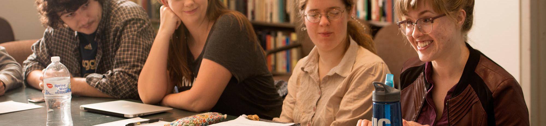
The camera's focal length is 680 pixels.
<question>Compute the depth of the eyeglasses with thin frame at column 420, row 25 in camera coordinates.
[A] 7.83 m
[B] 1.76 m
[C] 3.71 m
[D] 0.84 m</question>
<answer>B</answer>
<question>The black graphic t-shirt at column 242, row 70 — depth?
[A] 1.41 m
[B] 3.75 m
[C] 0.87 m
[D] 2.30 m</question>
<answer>D</answer>
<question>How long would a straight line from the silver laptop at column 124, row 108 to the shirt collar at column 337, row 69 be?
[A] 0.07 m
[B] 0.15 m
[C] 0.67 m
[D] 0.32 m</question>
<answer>C</answer>
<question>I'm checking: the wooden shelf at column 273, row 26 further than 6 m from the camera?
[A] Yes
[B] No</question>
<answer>B</answer>
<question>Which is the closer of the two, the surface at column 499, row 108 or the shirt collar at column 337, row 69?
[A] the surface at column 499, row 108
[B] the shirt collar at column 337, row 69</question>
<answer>A</answer>
